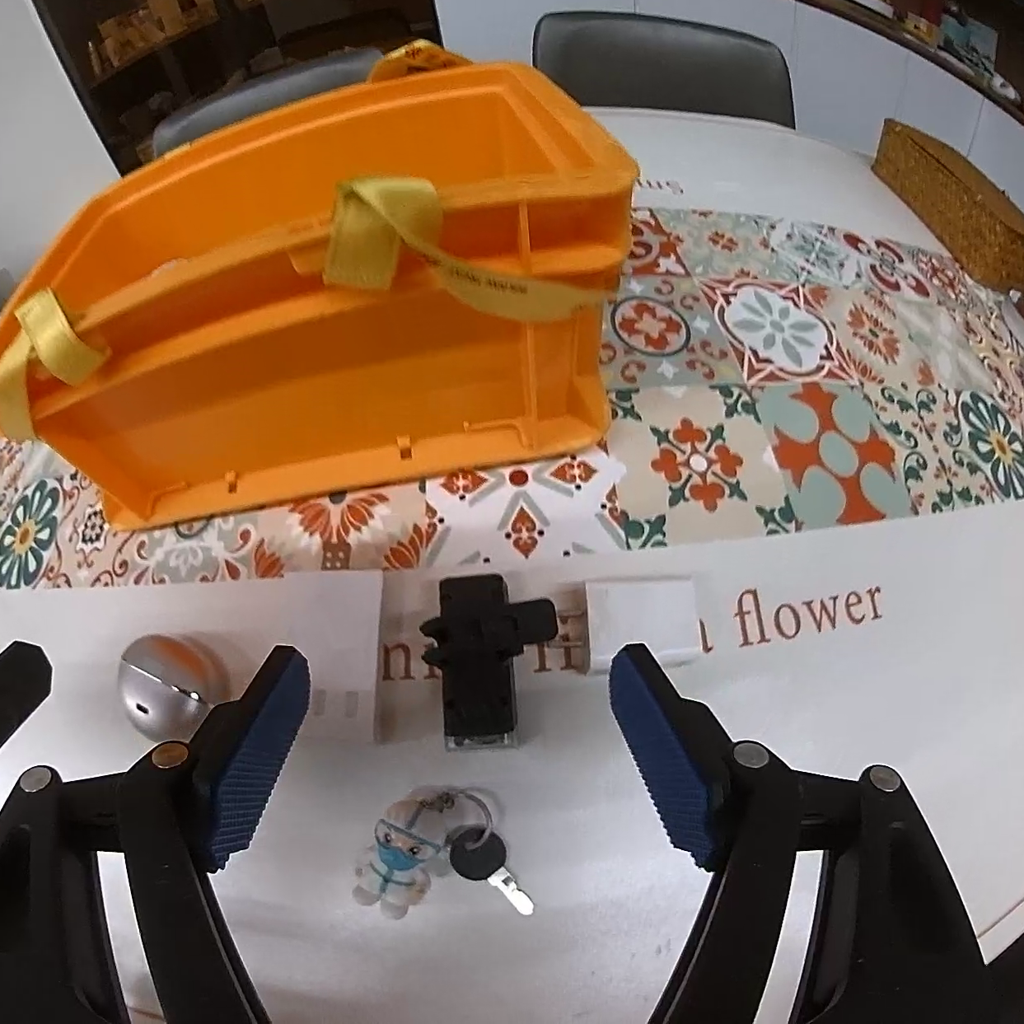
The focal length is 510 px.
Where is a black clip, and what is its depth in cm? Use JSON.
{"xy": [476, 662], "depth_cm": 18.7}
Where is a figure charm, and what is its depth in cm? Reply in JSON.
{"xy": [435, 860], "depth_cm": 17.3}
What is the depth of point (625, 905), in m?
0.15
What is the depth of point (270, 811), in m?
0.19
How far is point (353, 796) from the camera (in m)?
0.19
